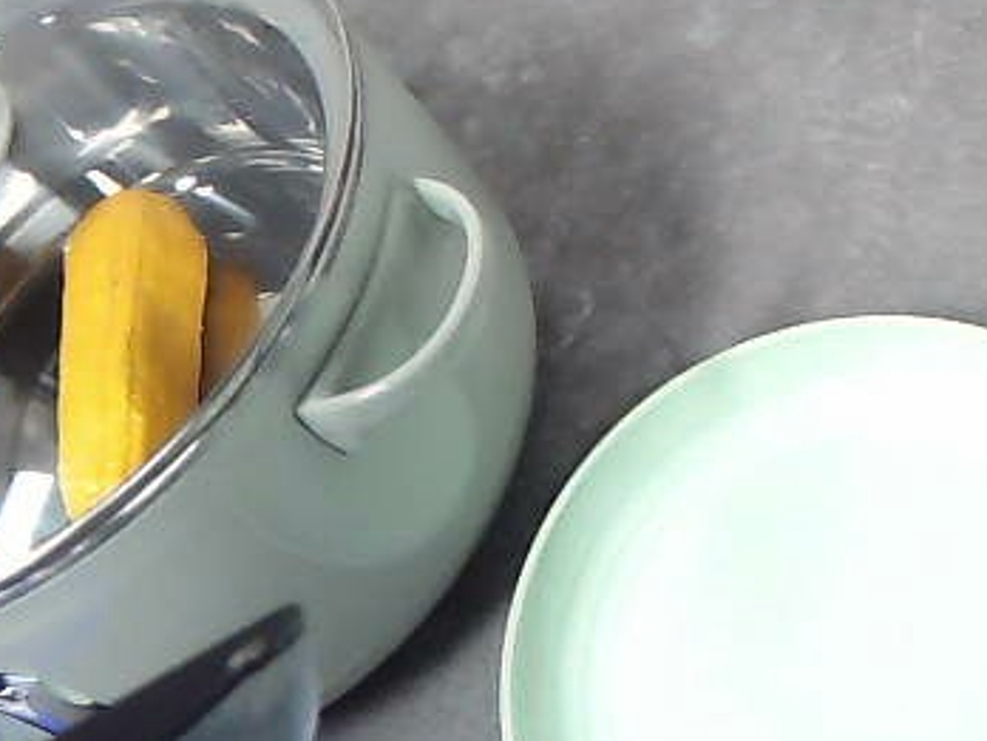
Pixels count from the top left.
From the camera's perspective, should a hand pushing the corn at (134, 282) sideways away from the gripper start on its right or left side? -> Right
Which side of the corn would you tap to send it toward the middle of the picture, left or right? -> Left
